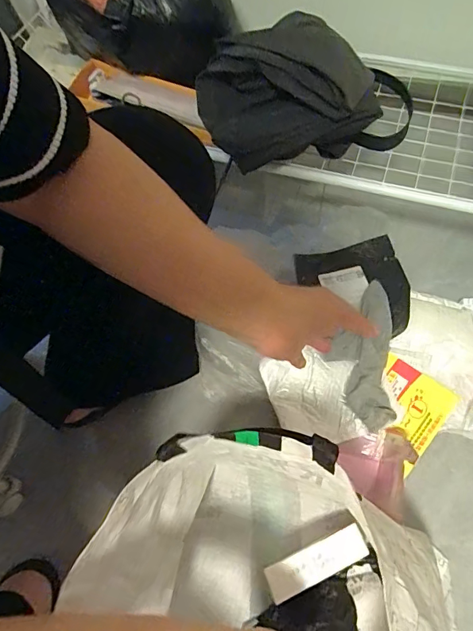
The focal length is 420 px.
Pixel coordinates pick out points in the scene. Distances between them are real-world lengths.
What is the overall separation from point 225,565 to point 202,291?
416mm

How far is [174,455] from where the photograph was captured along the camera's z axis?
0.42 metres

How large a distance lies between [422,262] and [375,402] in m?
0.29

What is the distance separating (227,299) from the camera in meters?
0.35

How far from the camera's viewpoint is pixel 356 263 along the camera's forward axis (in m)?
0.69

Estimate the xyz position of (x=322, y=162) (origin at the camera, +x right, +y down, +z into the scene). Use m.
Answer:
(0.145, -0.256, 0.678)

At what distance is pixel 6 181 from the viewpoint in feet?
1.01

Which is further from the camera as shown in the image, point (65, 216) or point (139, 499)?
point (139, 499)

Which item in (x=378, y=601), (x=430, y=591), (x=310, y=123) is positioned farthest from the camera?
(x=310, y=123)

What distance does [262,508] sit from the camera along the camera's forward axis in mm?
584

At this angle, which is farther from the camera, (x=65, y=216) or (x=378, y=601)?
(x=378, y=601)

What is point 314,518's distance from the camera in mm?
571

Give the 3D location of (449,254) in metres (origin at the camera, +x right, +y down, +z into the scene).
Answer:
(0.387, -0.112, 0.715)

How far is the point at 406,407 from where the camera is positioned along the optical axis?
60.3 cm

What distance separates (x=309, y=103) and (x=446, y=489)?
56.8 centimetres

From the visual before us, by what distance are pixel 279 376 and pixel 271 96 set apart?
39.9 cm

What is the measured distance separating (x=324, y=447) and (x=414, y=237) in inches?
20.02

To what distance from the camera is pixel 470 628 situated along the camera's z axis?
20.24 inches

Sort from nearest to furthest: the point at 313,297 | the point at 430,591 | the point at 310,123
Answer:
the point at 313,297 < the point at 430,591 < the point at 310,123

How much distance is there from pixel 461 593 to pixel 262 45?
0.76 meters

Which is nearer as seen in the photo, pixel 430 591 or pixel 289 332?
pixel 289 332

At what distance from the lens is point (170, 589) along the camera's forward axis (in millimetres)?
508

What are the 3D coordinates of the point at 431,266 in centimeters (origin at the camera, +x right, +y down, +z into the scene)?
(35.2, -8.9, 71.3)
